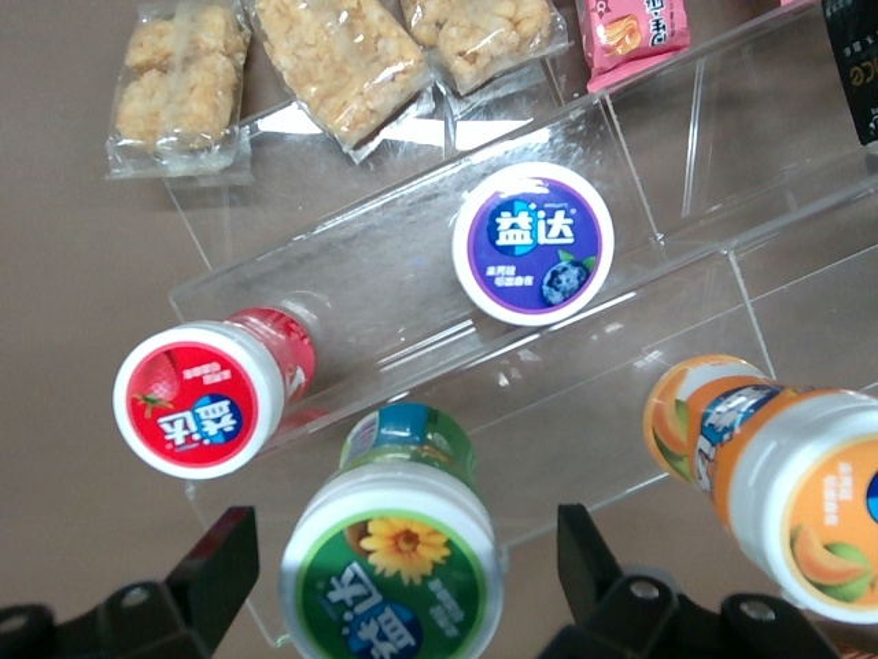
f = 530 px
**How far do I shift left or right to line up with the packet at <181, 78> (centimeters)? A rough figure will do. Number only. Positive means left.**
14

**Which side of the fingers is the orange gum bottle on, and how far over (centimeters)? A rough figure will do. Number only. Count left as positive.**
-9

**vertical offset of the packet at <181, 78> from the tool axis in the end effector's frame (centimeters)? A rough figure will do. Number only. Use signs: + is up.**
17

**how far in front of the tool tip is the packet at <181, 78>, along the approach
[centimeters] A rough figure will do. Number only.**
16

